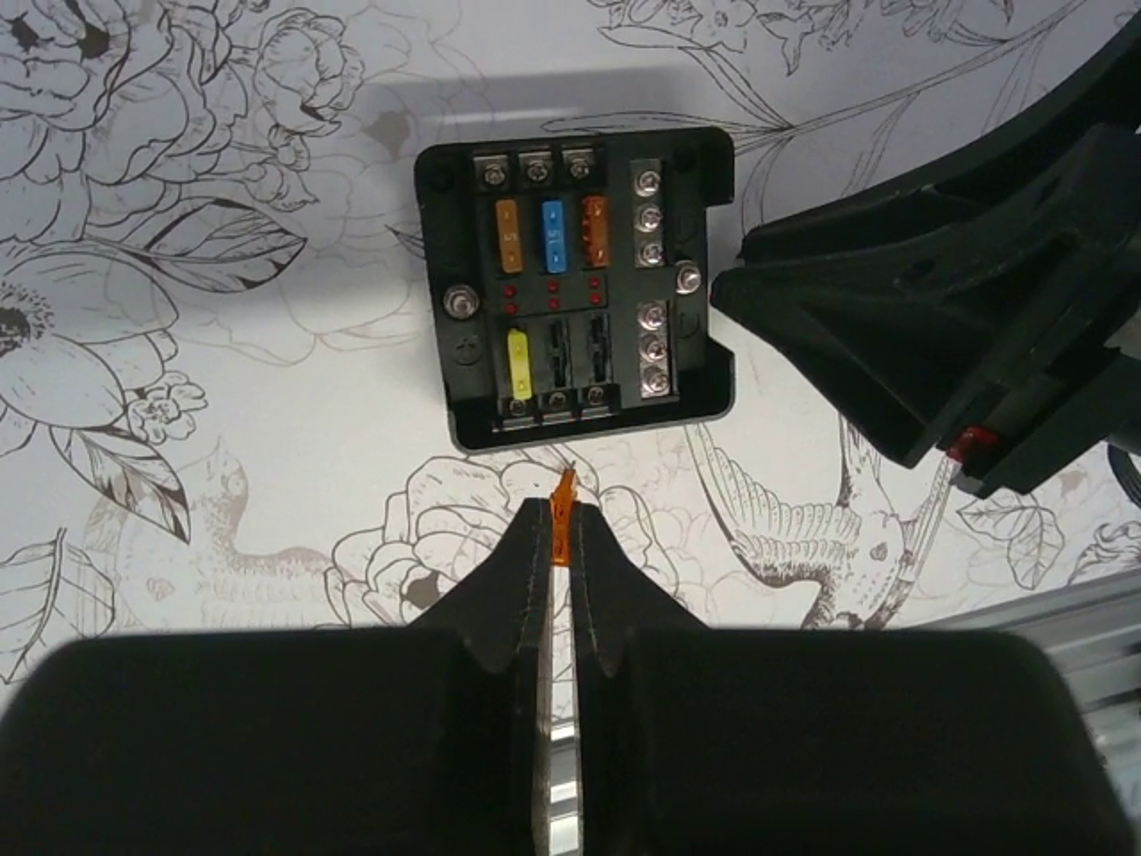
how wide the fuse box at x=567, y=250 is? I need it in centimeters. Approximately 8.3 cm
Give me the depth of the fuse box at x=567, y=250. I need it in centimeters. Approximately 19.8 cm
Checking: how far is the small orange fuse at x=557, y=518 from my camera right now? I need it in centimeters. Approximately 13.2 cm
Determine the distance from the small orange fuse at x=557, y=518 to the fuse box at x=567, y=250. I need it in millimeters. Approximately 94 mm
